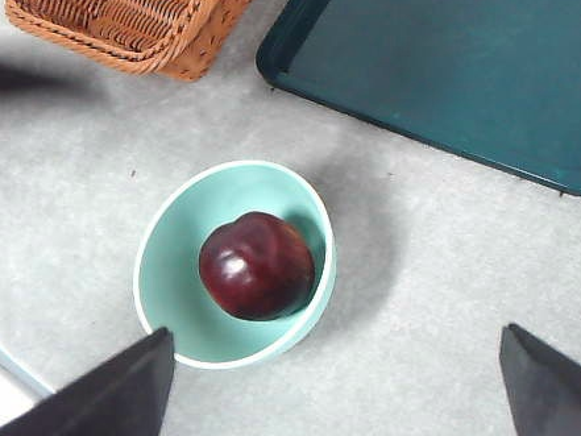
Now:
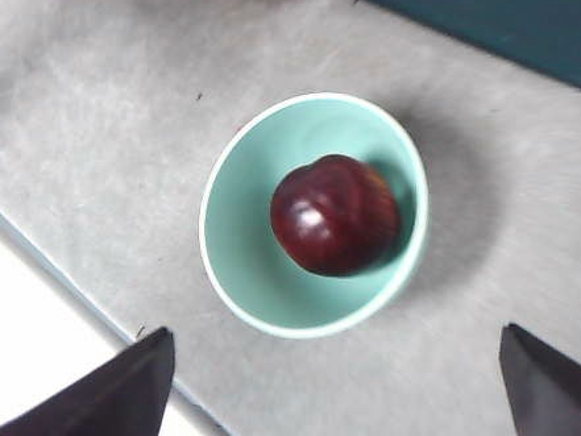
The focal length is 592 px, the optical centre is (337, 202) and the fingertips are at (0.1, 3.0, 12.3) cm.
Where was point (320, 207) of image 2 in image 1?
[243, 254]
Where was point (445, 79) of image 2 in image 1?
[349, 150]
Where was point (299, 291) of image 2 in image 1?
[225, 334]
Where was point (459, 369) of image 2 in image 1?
[368, 394]
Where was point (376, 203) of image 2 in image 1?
[292, 250]
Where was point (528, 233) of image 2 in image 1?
[420, 272]
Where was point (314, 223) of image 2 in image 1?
[237, 269]
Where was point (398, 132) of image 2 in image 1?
[310, 192]
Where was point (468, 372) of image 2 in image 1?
[376, 396]
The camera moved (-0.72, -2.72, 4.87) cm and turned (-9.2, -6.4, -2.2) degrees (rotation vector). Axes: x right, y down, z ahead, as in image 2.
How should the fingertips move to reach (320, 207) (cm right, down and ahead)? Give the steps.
In image 1: (243, 254)
Lens distortion: small
Corrected for the turn = (243, 254) rotated by (9.2, 6.4, 2.2) degrees = (310, 156)
Disparity in y = 156 - 207 = -51 px
Pixels from centre = 156 - 202 = -46 px
Depth = (focal length * move down - pixels from centre * move ahead) / disparity = (592 * (-2.72) - (-46) * 4.87) / (-51) = (-1610.24 - (-224.02)) / (-51) = -1386.22 / (-51) = 27.2 cm
Right of the camera = (x - centre x) * depth / focal length = (320 - 337) * 27.2 / 592 = -0.8 cm
Down from the camera = (y - centre y) * depth / focal length = (207 - 202) * 27.2 / 592 = 0.2 cm
Offset = (right, down, depth) - fingertips = (-0.8, 0.2, 27.2) - (0.1, 3.0, 12.3) = (-0.9, -2.8, 14.9) cm
Between the fingers? no
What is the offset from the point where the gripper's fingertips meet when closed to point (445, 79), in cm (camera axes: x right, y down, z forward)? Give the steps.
In image 1: (349, 150)
Lens distortion: small
Corrected for the turn = (349, 150) rotated by (9.2, 6.4, 2.2) degrees = (421, 53)
Disparity in y = 53 - 79 = -26 px
Pixels from centre = 53 - 202 = -149 px
Depth = (focal length * move down - pixels from centre * move ahead) / disparity = (592 * (-2.72) - (-149) * 4.87) / (-26) = (-1610.24 - (-725.63)) / (-26) = -884.61 / (-26) = 34.0 cm
Right of the camera = (x - centre x) * depth / focal length = (445 - 337) * 34.0 / 592 = 6.2 cm
Down from the camera = (y - centre y) * depth / focal length = (79 - 202) * 34.0 / 592 = -7.1 cm
Offset = (right, down, depth) - fingertips = (6.2, -7.1, 34.0) - (0.1, 3.0, 12.3) = (6.1, -10.1, 21.7) cm
Between the fingers? no
